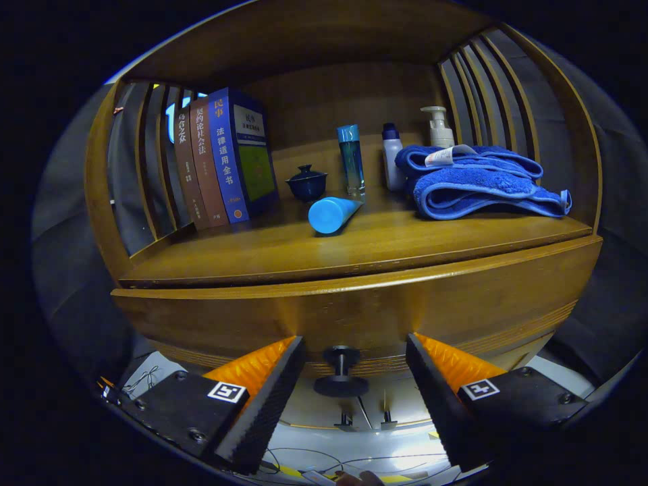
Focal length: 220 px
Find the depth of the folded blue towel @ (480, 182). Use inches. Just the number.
6.2
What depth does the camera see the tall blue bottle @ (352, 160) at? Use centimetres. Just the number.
35.8
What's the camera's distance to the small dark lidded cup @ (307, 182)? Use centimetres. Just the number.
36.8
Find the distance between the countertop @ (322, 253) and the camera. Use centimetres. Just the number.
16.0
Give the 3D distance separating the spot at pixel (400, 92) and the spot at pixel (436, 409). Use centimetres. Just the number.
55.7
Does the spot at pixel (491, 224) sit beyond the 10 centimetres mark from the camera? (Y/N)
Y
